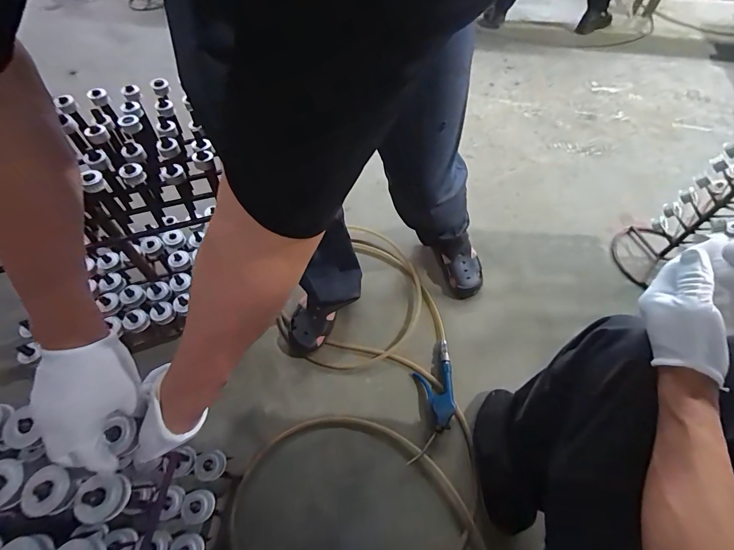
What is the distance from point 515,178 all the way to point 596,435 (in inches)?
39.30

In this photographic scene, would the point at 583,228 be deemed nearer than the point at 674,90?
Yes

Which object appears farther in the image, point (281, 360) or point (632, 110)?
point (632, 110)

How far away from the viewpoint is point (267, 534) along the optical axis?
2.090 feet

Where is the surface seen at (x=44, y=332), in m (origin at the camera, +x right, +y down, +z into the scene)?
(-0.286, 0.052, 0.320)

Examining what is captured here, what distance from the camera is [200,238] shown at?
87.6cm

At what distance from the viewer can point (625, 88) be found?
59.58 inches

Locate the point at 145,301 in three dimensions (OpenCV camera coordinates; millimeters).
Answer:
(-509, 61, 829)

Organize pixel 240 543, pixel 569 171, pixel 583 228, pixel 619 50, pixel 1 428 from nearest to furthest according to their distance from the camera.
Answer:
pixel 1 428 → pixel 240 543 → pixel 583 228 → pixel 569 171 → pixel 619 50

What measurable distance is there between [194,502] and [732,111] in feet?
6.894

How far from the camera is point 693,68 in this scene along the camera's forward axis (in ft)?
5.196

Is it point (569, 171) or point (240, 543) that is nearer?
point (240, 543)

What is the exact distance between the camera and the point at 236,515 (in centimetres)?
65.1

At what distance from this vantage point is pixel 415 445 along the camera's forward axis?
2.402 feet

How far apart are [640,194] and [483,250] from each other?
591mm

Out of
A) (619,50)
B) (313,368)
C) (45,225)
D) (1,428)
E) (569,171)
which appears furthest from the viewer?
(619,50)

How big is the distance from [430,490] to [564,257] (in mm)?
708

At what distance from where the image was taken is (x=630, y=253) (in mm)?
1008

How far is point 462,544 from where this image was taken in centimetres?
64.2

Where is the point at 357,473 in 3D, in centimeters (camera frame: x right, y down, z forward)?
(-1.8, 39.4, 71.3)

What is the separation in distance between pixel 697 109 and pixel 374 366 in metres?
1.634

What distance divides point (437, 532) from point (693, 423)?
1.659 feet

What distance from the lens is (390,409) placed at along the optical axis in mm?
780
